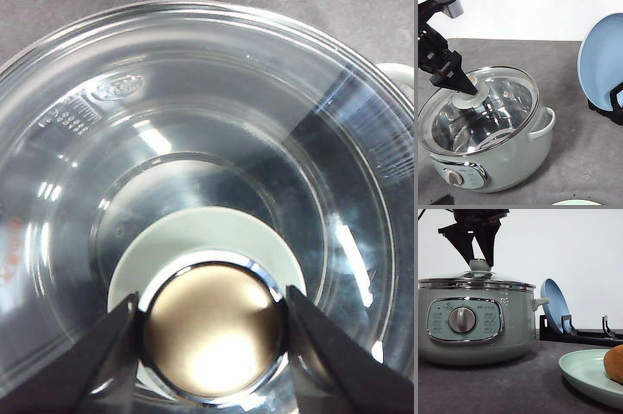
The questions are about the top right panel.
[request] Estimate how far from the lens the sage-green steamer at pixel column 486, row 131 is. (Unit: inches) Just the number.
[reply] 25.5
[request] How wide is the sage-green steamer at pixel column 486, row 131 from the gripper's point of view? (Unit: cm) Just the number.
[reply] 22.8
